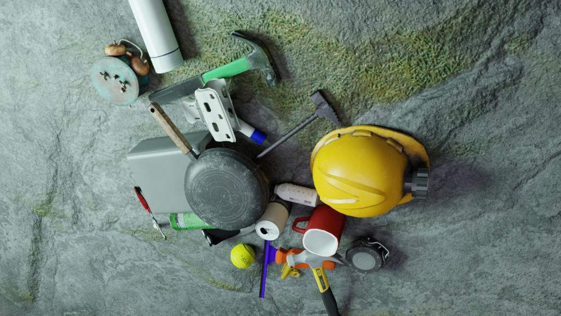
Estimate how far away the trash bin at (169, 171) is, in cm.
118.6
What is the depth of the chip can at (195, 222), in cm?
124.6
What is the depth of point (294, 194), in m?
1.12
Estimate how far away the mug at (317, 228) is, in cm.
114.0
